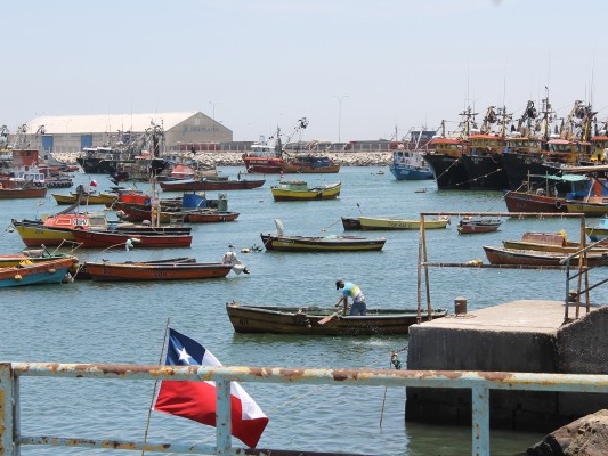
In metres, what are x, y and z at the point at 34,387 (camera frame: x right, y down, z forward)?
(-5.20, 3.07, 21.64)

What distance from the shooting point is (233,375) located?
5.67 metres

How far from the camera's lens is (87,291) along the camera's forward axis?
128 ft

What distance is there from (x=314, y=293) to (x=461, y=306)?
21.1m

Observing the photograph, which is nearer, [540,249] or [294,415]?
[294,415]

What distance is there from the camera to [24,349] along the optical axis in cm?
2843

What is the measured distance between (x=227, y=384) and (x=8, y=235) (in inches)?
2446

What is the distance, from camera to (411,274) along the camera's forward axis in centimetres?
4398

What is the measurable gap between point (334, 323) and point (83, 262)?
1701cm

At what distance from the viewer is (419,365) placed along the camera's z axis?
627 inches

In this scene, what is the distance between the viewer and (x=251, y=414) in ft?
22.2

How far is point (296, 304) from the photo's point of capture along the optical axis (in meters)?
35.7

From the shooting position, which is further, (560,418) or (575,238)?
(575,238)

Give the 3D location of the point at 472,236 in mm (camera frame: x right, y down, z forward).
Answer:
(9086, 461, 60169)

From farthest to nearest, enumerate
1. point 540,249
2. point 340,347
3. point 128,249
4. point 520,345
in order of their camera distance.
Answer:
point 128,249 > point 540,249 > point 340,347 > point 520,345

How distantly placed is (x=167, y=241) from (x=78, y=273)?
548 inches

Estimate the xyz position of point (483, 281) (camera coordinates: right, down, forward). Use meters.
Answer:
(6.58, 1.95, 41.06)

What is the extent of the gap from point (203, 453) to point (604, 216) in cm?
6116

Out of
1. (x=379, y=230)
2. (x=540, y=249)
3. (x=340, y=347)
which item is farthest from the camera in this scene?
(x=379, y=230)

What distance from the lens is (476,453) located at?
5495 millimetres

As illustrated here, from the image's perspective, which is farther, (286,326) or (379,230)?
(379,230)

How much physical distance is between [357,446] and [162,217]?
51264 millimetres

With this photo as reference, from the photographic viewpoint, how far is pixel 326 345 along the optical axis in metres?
26.2
